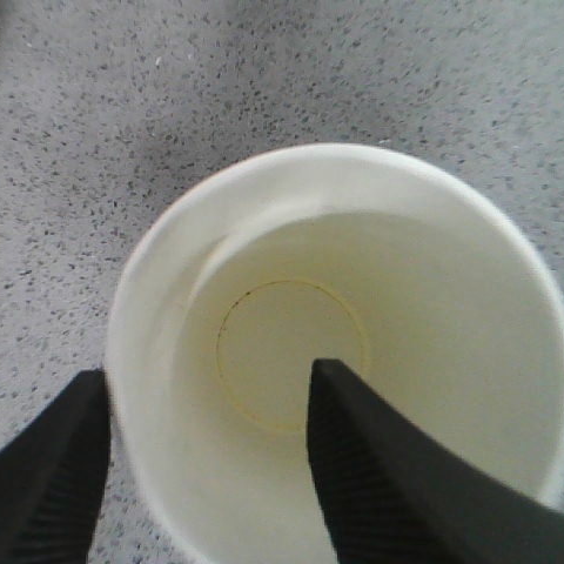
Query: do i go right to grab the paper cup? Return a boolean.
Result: true
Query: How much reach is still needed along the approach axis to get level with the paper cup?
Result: 0.061 metres
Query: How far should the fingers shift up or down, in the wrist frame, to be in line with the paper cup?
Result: up: 0.009 metres
